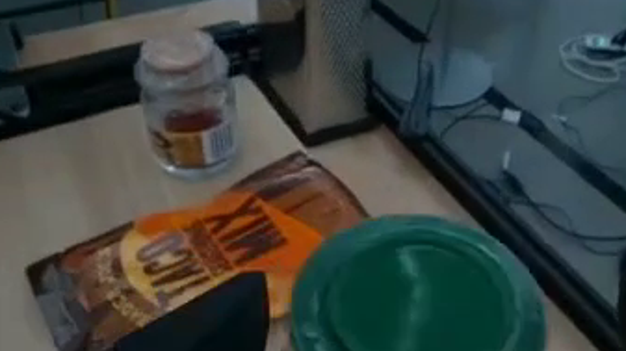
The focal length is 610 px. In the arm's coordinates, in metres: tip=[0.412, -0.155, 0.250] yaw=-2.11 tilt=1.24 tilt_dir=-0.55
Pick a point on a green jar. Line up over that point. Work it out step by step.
Green jar: pixel (415, 320)
Where the gripper would land: (446, 296)
Gap right in the image ≈ -0.006 m
Gap up in the image ≈ -0.009 m
Image right, in the arm's axes = (cos(yaw), sin(yaw)) = (cos(-2.11), sin(-2.11)) = (-0.513, -0.858)
Image up, in the arm's axes = (-sin(yaw), cos(yaw)) = (0.858, -0.513)
Move = gap right × image right + gap up × image up = -0.006 × (-0.513, -0.858) + (-0.009) × (0.858, -0.513) = (-0.005, 0.010) m
Goal = tip + move = (0.412, -0.155) + (-0.005, 0.010) = (0.407, -0.145) m
Distance to move = √((-0.005)² + 0.010²) = 0.011 m
Lined up to begin with (within 0.02 m)? 0.011 < 0.02, so yes
